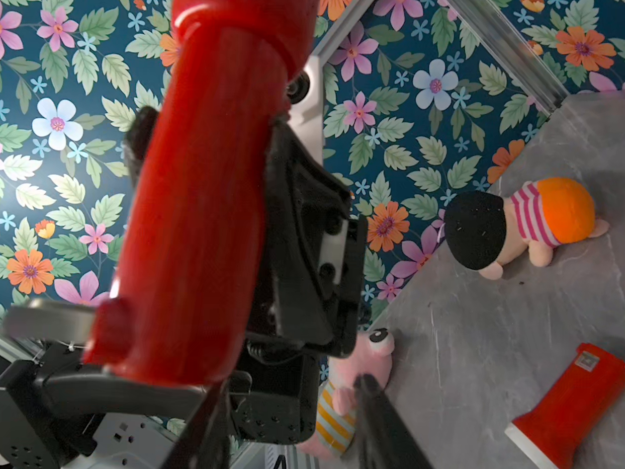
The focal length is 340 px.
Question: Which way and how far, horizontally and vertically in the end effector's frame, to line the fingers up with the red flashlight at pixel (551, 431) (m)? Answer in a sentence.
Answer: You'd move 0.232 meters to the right and 0.214 meters down.

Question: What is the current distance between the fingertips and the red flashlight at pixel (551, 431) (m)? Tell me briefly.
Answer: 0.338 meters, roughly.

